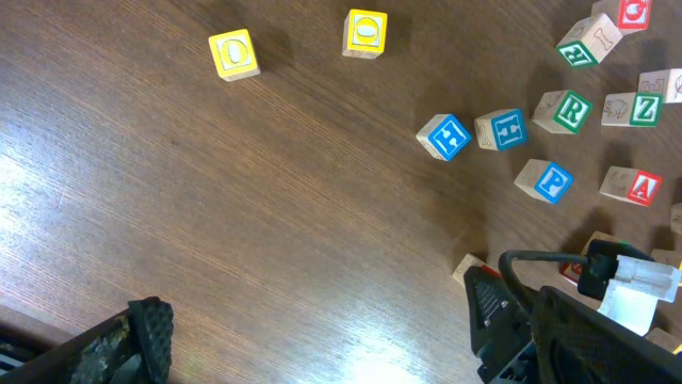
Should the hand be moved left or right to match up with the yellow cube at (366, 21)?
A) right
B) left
A
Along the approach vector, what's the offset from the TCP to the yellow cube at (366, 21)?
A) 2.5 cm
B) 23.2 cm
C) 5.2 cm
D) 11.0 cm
B
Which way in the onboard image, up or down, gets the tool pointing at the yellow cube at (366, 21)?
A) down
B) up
B
